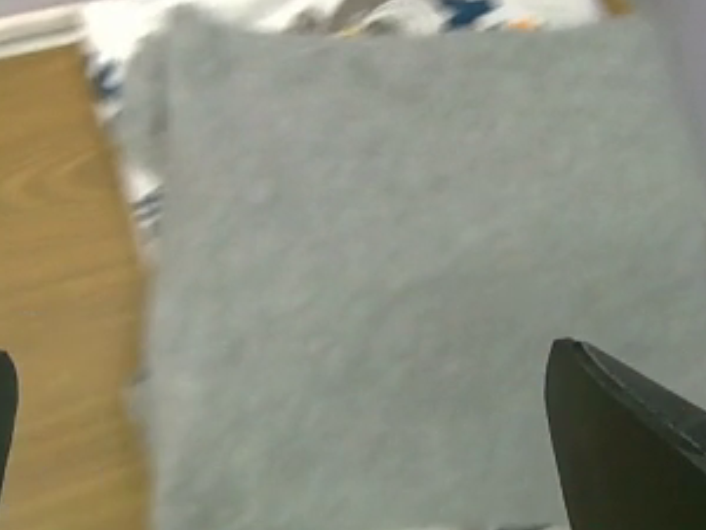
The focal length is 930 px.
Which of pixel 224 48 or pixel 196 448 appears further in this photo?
pixel 224 48

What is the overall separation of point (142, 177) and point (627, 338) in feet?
0.689

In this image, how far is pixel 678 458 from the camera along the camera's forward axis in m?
0.099

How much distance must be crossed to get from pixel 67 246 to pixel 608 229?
228 millimetres

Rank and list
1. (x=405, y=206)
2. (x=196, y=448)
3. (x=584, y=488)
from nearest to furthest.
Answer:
(x=584, y=488) → (x=196, y=448) → (x=405, y=206)

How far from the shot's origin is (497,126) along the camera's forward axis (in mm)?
411

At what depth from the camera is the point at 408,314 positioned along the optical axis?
376 mm

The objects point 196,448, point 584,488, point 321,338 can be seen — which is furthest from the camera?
point 321,338

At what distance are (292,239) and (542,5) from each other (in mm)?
157

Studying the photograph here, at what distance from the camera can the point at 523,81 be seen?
0.412m

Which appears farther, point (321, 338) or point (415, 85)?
point (415, 85)

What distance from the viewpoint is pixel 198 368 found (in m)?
0.342

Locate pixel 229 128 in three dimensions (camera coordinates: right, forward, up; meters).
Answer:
(-0.050, 0.375, 0.055)

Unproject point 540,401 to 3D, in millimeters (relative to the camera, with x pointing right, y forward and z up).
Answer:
(76, 386, -56)

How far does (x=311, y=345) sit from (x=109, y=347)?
0.084m

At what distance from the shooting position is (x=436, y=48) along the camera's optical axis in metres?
0.410

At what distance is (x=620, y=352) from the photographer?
39.5cm

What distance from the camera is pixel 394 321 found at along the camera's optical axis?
0.373m

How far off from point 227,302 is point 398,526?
0.105 metres

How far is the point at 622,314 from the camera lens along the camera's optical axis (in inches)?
15.59

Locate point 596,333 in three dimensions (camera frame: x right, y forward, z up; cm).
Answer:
(10.2, 39.8, -2.9)

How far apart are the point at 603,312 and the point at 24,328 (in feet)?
0.784

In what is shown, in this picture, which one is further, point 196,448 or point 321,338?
point 321,338
